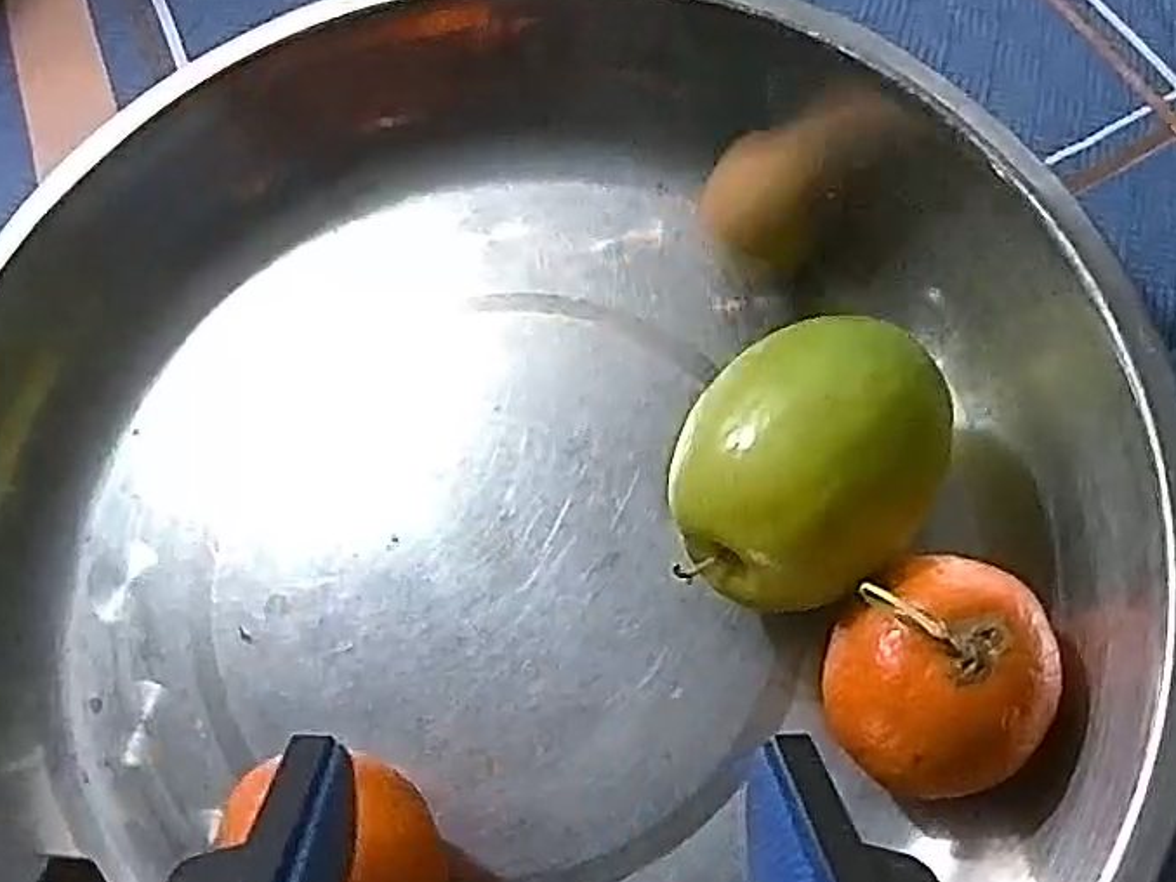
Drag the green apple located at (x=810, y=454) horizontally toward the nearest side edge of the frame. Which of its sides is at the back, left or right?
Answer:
Left.
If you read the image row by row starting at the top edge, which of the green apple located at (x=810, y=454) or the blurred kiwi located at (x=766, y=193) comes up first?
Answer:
The blurred kiwi.
